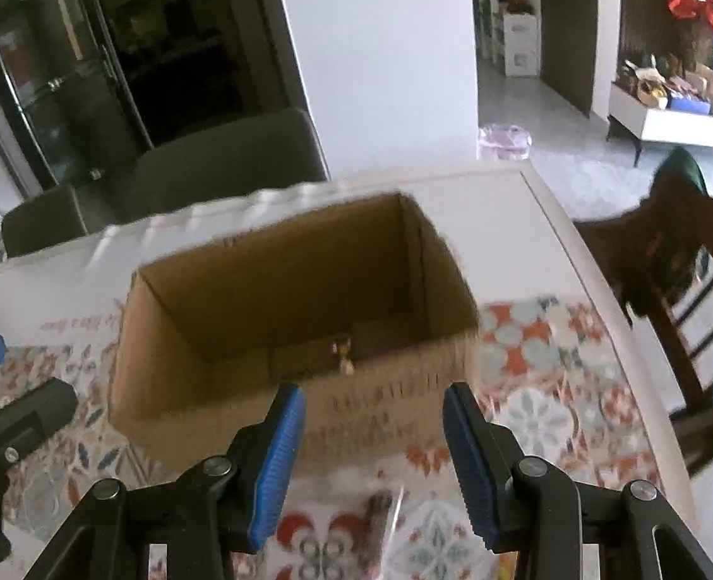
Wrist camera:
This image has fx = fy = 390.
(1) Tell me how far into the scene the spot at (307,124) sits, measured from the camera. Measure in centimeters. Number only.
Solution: 60.4
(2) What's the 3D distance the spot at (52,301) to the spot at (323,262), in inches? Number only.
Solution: 22.9
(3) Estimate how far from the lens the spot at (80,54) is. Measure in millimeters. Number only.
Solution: 1065
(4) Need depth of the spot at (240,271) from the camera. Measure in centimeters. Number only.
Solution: 30.9
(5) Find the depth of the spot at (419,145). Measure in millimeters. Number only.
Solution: 1355
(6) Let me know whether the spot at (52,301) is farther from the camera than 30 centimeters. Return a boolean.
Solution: true
